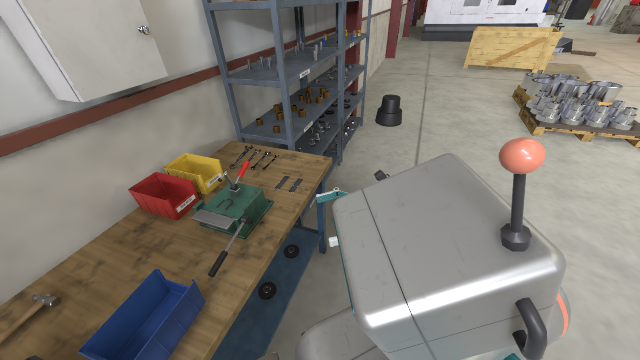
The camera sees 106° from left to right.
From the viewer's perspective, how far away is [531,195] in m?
2.447

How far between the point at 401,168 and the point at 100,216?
2683mm

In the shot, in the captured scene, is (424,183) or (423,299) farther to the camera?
(424,183)

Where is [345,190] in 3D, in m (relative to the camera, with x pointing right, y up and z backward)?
(0.273, -0.112, -2.611)

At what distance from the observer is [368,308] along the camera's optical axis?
0.211 meters

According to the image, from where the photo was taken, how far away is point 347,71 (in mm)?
3100

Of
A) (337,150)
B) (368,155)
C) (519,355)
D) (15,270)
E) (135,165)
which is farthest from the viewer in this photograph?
(368,155)

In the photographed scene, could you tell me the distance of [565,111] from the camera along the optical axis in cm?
340.8

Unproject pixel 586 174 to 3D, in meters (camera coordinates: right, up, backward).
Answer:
(2.941, 0.061, -2.690)

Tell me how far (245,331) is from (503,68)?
8.257 m

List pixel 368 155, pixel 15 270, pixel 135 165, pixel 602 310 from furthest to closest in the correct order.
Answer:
pixel 368 155
pixel 602 310
pixel 135 165
pixel 15 270

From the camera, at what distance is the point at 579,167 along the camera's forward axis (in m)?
2.799

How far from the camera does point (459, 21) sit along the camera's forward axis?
31.799ft

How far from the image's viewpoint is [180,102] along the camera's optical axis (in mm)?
1346

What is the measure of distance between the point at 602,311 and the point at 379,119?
305.2 cm

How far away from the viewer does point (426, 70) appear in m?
6.557

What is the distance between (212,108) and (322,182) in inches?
33.56

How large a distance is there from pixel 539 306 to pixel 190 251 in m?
1.038

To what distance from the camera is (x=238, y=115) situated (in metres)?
1.700

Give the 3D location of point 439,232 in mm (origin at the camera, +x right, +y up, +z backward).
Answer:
(114, -50, -233)

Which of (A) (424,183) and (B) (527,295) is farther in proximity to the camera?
(A) (424,183)

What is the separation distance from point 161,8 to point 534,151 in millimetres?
1564
